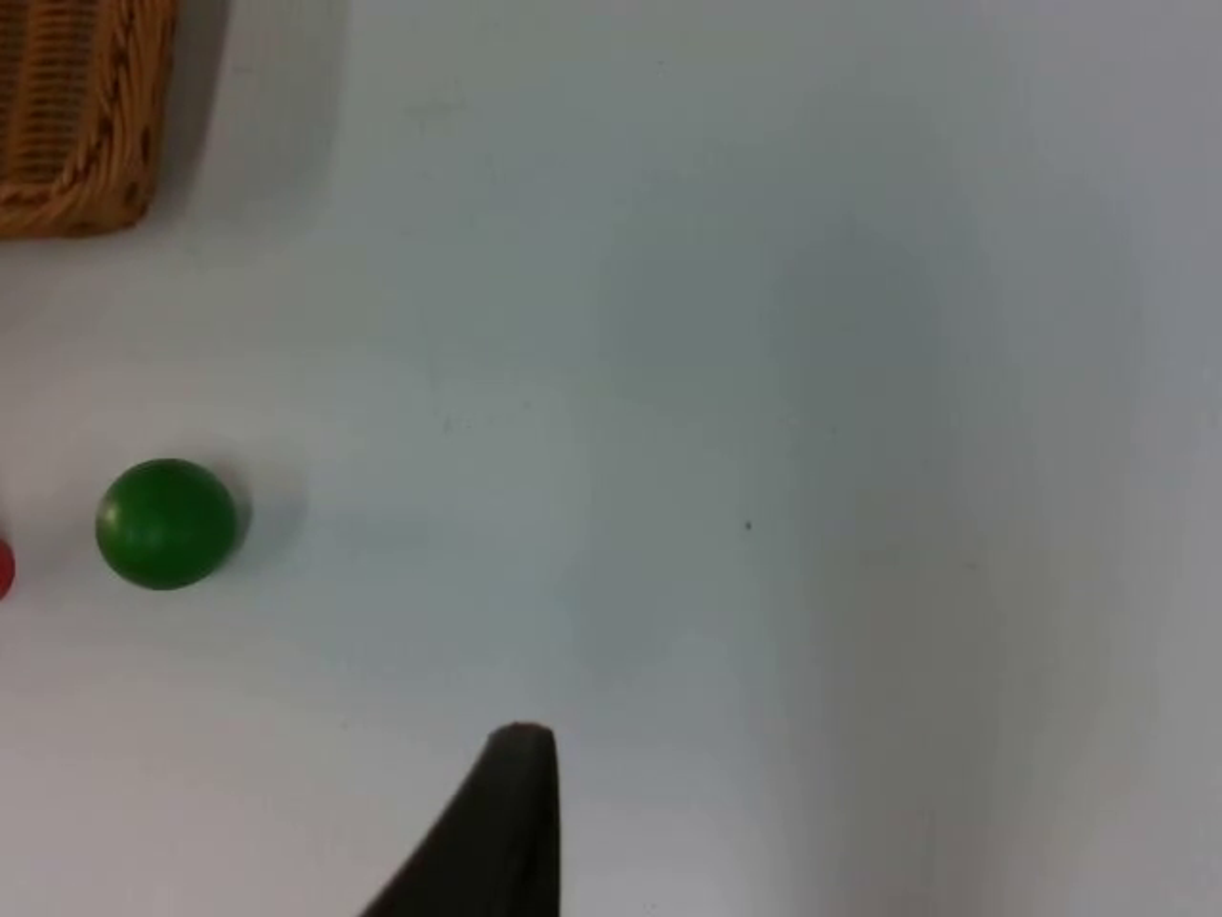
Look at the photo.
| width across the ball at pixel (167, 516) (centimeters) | 4 |
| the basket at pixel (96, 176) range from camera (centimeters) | 38 |
